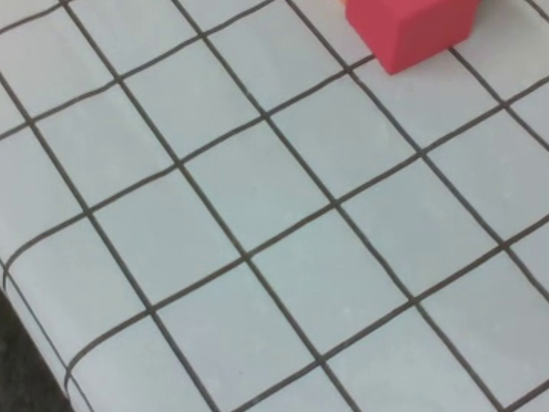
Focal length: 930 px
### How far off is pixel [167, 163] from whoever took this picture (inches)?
That's 14.0 inches.

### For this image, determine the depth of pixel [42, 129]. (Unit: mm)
I'd say 364 millimeters.

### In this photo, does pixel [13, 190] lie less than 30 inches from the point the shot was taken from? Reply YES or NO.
YES

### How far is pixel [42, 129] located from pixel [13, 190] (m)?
I'd say 0.029 meters.

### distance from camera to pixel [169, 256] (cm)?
Pixel [169, 256] sits about 33.7 centimeters away.

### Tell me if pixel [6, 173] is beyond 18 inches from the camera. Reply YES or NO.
NO

